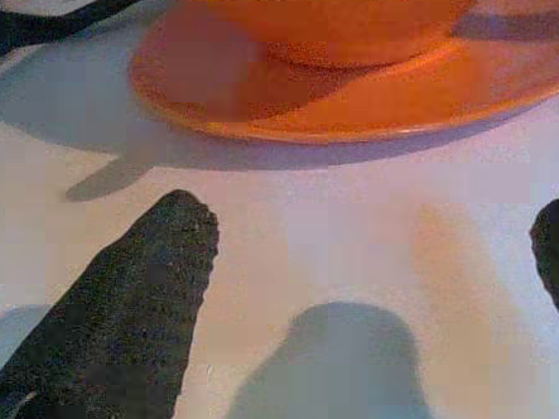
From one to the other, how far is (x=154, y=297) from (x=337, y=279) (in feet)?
0.25

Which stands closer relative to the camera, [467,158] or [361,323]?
[361,323]

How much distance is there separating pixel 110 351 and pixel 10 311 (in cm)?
10.9

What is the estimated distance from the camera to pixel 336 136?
0.536 feet

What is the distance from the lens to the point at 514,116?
0.18 metres

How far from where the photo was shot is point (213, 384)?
0.431 ft

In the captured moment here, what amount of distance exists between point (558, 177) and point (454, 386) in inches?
3.19

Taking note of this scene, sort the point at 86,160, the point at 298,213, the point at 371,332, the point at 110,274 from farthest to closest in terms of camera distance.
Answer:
1. the point at 86,160
2. the point at 298,213
3. the point at 371,332
4. the point at 110,274

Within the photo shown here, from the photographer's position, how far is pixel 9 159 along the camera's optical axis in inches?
8.68

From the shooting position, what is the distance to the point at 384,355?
0.13 m

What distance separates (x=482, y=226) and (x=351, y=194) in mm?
43

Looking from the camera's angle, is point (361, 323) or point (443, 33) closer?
point (361, 323)

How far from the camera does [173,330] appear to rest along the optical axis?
3.27 inches

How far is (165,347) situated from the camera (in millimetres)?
80

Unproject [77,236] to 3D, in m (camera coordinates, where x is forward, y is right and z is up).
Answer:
(0.177, -0.066, -0.009)

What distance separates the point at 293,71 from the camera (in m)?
0.21

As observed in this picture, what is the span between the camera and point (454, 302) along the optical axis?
0.13m

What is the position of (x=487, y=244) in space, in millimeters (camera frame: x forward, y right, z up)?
(143, 60, -10)

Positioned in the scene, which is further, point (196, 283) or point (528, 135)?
point (528, 135)

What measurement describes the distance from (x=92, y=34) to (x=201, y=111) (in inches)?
5.82

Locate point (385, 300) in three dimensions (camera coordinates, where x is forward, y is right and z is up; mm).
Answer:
(138, 29, -25)

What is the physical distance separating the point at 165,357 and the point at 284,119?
0.13 meters

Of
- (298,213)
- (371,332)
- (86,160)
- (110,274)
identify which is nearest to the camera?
(110,274)
